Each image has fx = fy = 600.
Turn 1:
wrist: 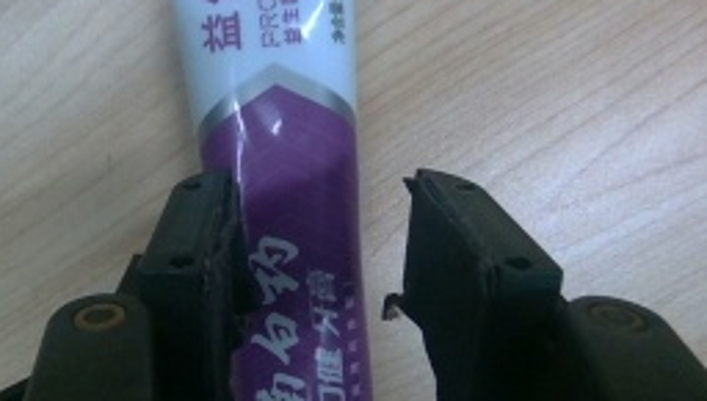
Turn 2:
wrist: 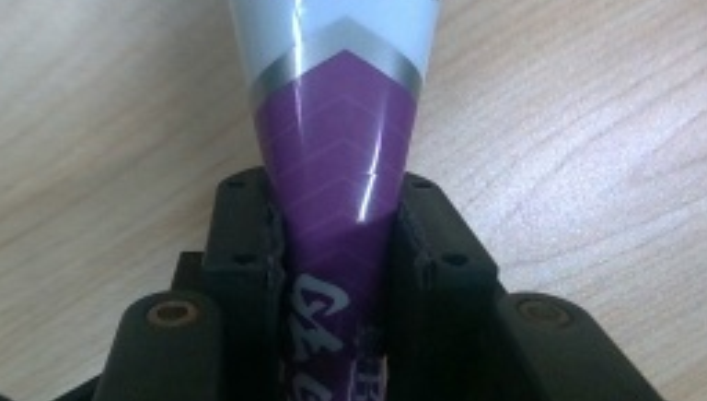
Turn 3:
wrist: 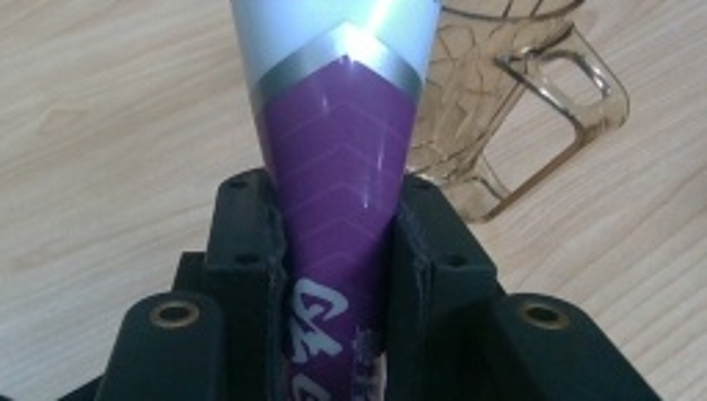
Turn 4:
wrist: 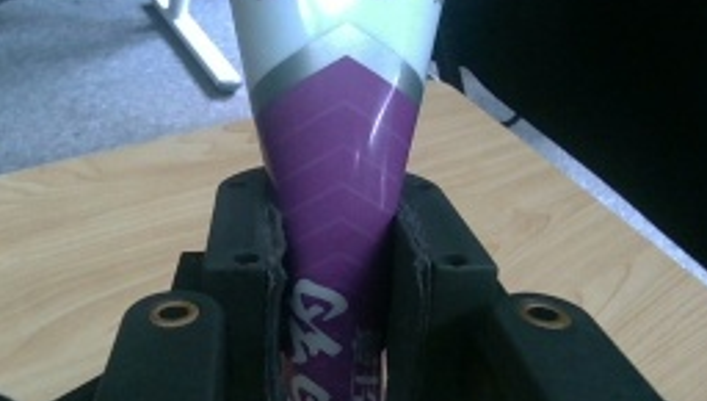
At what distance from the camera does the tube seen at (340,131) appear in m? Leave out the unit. 0.086
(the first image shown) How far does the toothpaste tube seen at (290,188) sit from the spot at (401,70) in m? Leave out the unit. 0.044
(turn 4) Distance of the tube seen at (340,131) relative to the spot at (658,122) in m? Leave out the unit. 1.270
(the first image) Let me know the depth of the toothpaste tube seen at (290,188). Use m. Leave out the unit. 0.117
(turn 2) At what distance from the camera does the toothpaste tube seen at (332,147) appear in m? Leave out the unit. 0.087
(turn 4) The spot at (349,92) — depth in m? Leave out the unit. 0.085
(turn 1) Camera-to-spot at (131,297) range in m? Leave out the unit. 0.073
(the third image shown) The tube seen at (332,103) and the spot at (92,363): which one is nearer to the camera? tube seen at (332,103)
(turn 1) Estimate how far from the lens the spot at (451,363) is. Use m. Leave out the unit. 0.088
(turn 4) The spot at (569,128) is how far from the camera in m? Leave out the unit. 1.346
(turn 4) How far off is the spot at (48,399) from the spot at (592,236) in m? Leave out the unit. 0.396
